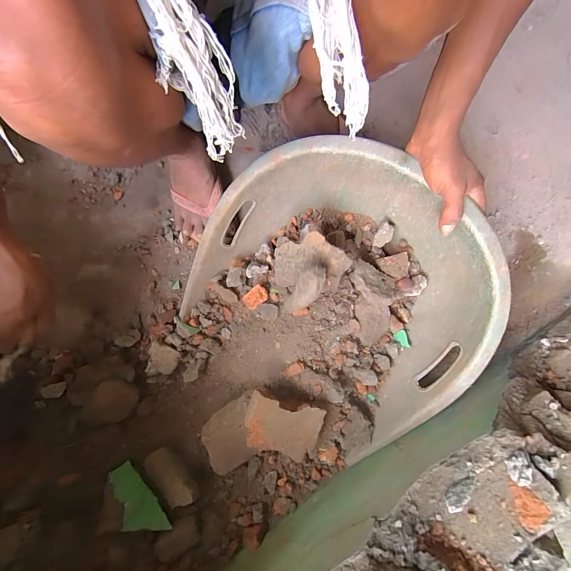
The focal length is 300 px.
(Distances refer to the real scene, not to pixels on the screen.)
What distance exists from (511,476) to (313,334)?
0.280m

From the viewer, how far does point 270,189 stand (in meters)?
0.469

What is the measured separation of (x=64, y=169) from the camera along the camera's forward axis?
23.36 inches

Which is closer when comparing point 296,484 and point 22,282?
point 22,282

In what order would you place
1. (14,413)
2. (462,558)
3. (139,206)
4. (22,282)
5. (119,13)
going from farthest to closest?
(139,206), (14,413), (22,282), (462,558), (119,13)

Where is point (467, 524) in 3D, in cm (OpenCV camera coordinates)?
(20.2, 26.4, 33.0)

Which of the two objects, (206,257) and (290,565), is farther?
(206,257)

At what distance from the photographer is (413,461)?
0.394 m

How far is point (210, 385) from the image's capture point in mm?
495

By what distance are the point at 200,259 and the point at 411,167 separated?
1.091 feet

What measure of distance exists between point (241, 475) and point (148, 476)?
13.9 centimetres

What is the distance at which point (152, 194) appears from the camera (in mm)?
573

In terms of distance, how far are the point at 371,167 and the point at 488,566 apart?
47.8cm

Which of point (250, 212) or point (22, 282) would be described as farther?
point (250, 212)

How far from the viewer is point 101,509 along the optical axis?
1.422 feet

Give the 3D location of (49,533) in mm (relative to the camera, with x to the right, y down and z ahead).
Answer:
(-309, 324, 390)

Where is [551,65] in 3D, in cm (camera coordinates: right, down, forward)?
(55.2, -45.6, 62.0)

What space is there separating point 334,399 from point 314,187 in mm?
330

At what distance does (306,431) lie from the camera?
412 millimetres

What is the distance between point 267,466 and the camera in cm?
45.2

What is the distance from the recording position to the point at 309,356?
458mm

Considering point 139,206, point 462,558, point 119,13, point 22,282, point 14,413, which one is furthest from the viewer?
point 139,206

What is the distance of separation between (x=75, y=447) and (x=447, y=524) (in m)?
0.509
